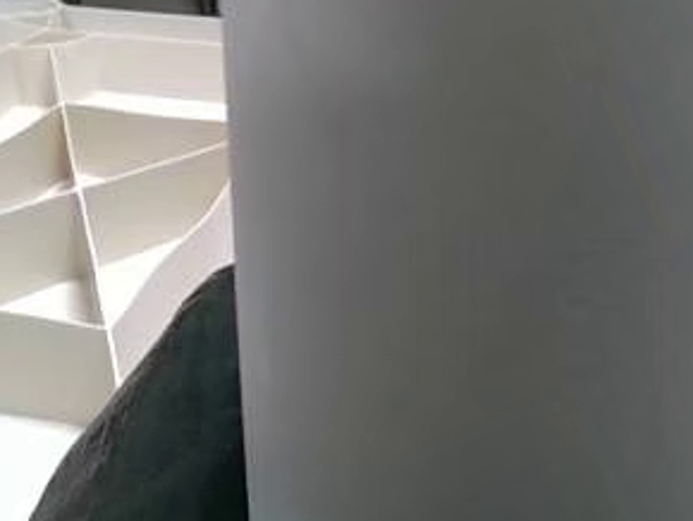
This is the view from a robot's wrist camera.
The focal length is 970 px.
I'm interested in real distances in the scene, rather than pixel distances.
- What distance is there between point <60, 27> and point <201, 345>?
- My estimate is 42 centimeters.
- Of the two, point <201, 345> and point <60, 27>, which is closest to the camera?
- Point <201, 345>, it seems.
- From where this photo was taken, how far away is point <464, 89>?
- Approximately 6 centimeters.
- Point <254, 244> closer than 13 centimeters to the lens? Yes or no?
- Yes
